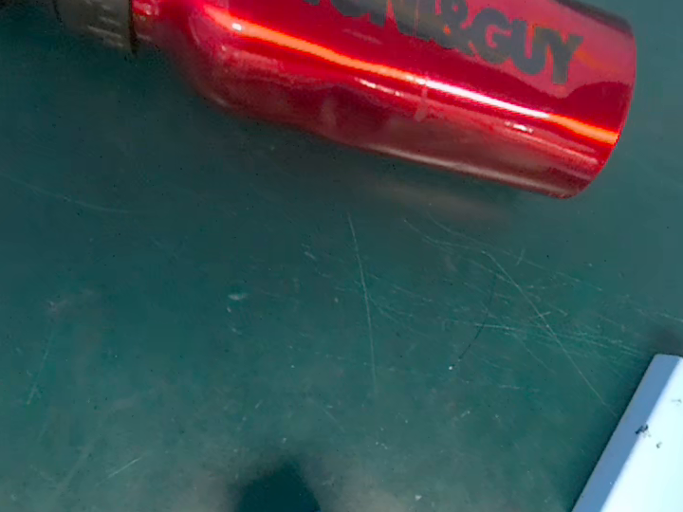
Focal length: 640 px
Of point x=205, y=382 and point x=366, y=11, the camera is farther from point x=205, y=382.
From the viewpoint of this photo, point x=441, y=473 is 190 millimeters away.
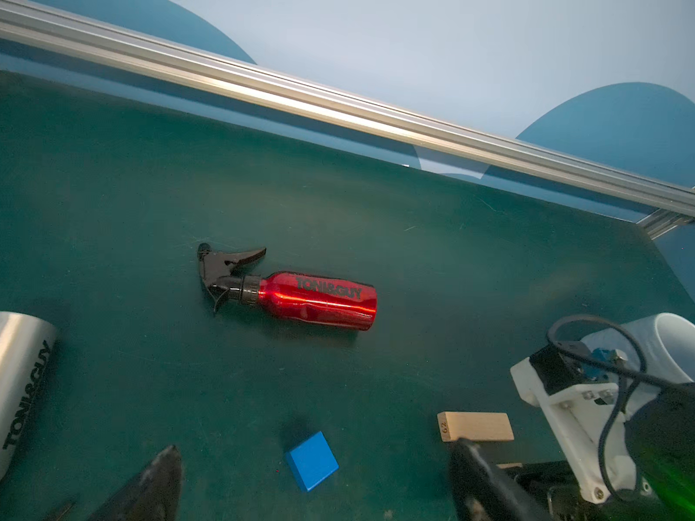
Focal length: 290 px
Of point x=567, y=346 and point x=494, y=289, the camera is farther from point x=494, y=289.
From the viewpoint of this photo, point x=390, y=215 is 440 millimeters away.
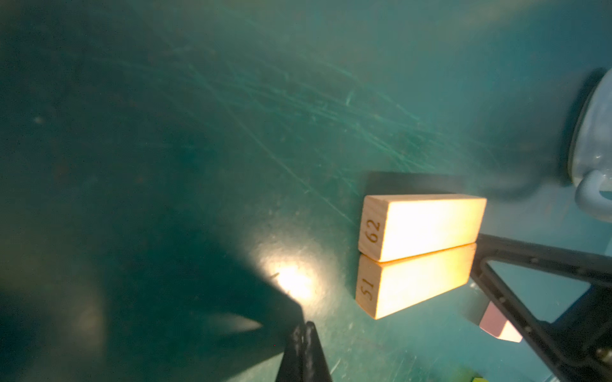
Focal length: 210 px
Of point x=418, y=145 and point x=173, y=173, the camera is farther from point x=418, y=145.
From the viewpoint of this photo, point x=275, y=340 is 90 millimeters away.
